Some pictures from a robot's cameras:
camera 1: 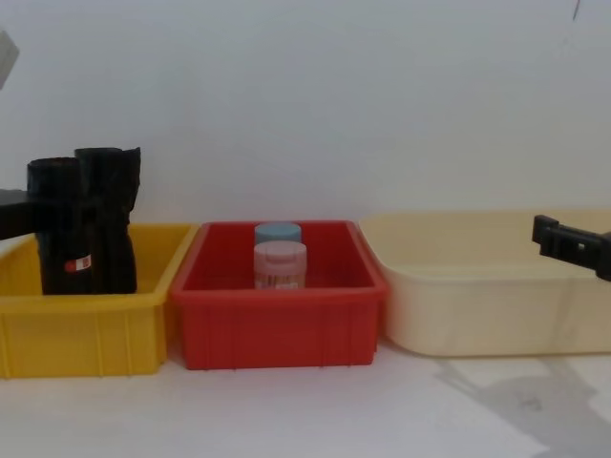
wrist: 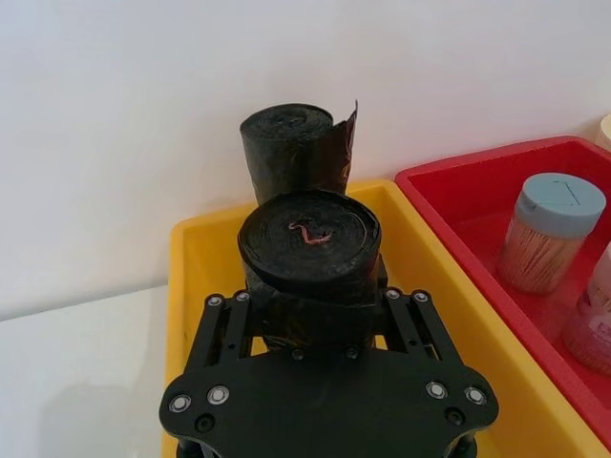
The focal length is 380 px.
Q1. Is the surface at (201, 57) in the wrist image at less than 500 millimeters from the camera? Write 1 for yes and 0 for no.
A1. 1

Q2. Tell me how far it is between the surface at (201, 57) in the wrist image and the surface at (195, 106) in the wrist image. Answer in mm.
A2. approx 33 millimeters

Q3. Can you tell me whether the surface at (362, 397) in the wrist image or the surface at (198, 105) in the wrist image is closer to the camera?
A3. The surface at (362, 397) in the wrist image, it seems.

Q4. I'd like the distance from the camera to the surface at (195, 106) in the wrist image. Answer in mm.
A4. Its depth is about 265 millimeters.

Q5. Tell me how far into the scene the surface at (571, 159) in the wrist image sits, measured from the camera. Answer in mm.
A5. I'd estimate 336 millimeters.

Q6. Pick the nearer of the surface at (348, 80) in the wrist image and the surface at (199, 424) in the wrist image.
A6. The surface at (199, 424) in the wrist image, I think.

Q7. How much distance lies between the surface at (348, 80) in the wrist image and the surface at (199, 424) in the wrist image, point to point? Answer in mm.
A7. Estimated: 251 millimeters.

